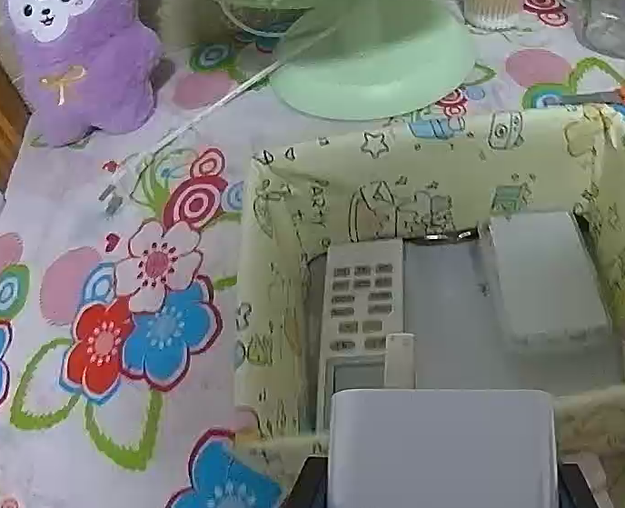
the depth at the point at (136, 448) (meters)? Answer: 0.306 m
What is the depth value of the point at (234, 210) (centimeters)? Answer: 39.1 cm
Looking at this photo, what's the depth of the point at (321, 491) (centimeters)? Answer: 10.0 cm
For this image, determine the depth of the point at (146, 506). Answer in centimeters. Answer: 28.5 cm
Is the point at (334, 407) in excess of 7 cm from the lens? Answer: yes
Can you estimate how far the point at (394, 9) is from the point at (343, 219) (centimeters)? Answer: 25.5 cm
